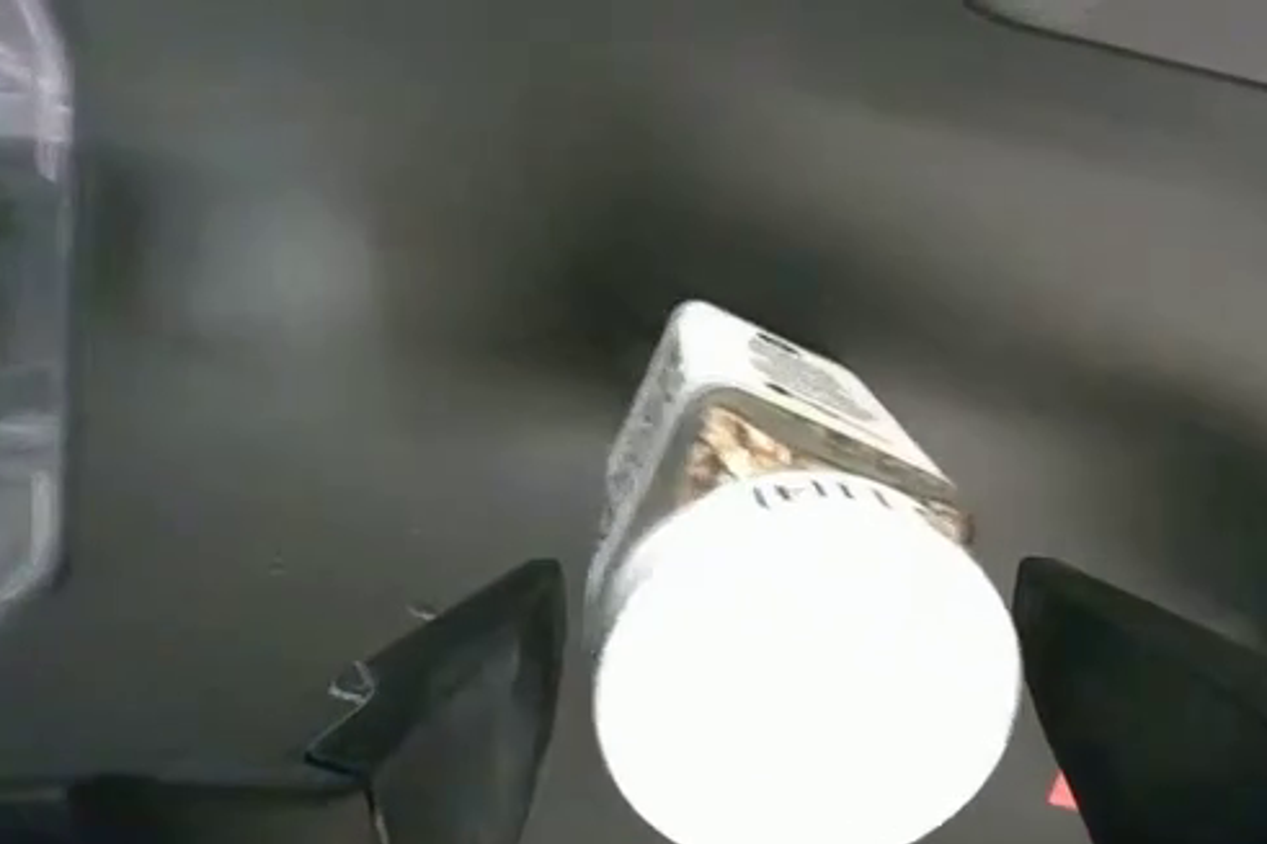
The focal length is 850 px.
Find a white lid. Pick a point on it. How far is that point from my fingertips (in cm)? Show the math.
Where the fingertips would meet: pixel (817, 603), depth ~ 10.9 cm
White lid: pixel (814, 659), depth ~ 9.1 cm
Ahead = object depth - fingertip depth = 9.1 - 10.9 = -1.8 cm
Right of the fingertips ~ -0.2 cm
Down from the fingertips ~ 0.3 cm
Straight-line distance = sqrt(ahead**2 + right**2 + down**2) = sqrt((-1.8)**2 + (-0.2)**2 + 0.3**2) = 1.8 cm
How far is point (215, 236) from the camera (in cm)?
16.7
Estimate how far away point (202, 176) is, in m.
0.164
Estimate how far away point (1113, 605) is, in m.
0.090
